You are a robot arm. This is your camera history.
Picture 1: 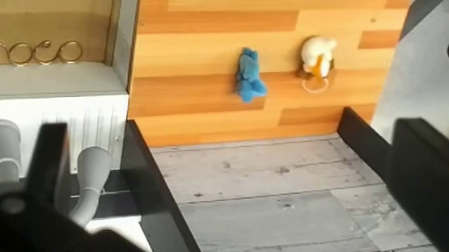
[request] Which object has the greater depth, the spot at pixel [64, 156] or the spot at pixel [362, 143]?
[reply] The spot at pixel [362, 143] lies farther out.
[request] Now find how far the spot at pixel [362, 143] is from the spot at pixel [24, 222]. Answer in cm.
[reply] Just about 86.5 cm.
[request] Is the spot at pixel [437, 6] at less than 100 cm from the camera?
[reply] No
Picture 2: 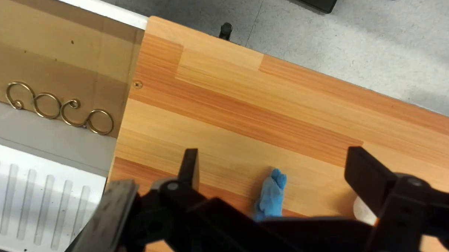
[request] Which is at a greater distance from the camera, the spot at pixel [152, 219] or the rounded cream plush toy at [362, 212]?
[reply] My answer is the rounded cream plush toy at [362, 212].
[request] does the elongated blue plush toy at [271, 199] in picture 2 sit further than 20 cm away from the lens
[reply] Yes
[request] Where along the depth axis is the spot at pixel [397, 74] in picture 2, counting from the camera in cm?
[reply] Looks like 80.1 cm.
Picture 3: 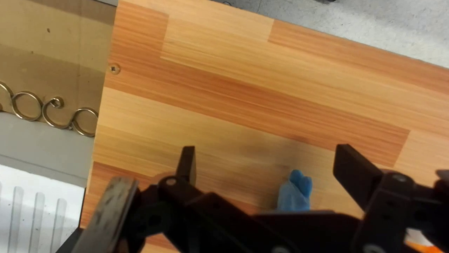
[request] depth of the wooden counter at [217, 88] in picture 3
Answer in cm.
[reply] Looks like 19.0 cm.
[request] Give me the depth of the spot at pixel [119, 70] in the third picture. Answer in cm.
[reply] Roughly 19.0 cm.
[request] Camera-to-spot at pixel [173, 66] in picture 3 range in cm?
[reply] It's 18.8 cm away.
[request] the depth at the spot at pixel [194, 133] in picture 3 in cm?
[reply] That's 20.0 cm.
